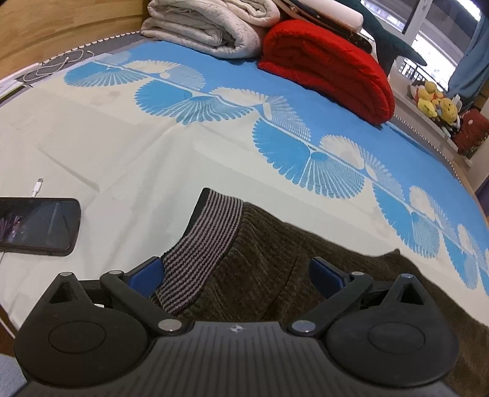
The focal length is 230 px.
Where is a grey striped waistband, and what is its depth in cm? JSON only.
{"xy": [201, 244], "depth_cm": 18.4}
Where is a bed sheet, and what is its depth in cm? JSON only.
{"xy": [137, 159], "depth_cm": 30.9}
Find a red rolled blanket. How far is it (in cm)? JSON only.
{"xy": [330, 67], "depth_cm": 65.4}
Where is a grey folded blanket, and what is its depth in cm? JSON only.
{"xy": [213, 27], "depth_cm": 66.6}
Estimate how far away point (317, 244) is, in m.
0.26
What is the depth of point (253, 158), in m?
0.38
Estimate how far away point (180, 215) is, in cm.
27.2
